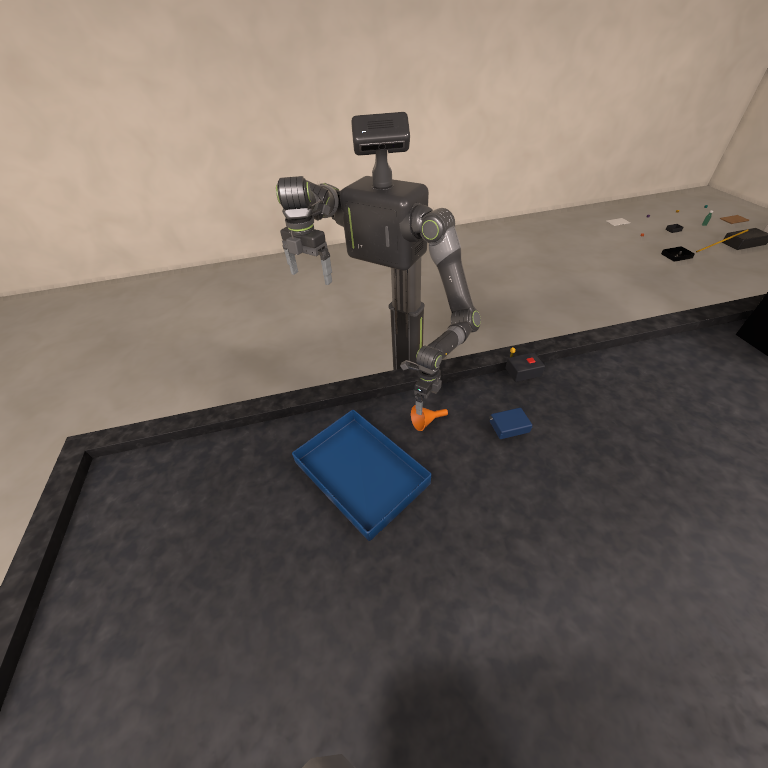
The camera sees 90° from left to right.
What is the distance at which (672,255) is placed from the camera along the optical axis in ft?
12.411

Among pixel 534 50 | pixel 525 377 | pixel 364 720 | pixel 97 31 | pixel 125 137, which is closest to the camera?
pixel 364 720

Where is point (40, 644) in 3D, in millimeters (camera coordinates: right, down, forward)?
(-903, 685, 996)

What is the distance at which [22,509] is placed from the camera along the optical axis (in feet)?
7.293

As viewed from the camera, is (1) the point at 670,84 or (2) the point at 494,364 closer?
(2) the point at 494,364

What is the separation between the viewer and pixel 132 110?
128.24 inches

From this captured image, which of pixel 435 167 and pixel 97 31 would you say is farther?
pixel 435 167

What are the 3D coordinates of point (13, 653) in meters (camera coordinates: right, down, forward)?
(-0.941, 0.684, 0.963)

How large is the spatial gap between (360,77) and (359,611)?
4207mm

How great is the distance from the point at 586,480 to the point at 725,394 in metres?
0.748

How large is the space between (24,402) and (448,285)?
334.4cm

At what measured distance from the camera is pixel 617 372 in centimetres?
158.2

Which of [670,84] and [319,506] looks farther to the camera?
[670,84]

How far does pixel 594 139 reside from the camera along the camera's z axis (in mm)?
4353

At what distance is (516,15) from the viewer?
11.244 ft

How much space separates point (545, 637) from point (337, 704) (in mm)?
528

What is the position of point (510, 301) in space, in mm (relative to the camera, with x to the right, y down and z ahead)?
(1152, -751, 3452)

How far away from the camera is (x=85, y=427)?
104.31 inches

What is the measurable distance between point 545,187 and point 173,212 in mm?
4225

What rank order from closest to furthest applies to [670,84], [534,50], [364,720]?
[364,720] → [534,50] → [670,84]

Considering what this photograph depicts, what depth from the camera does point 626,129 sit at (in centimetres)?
436.1

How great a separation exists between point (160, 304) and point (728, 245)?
5.826 meters

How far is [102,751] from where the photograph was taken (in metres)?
0.843
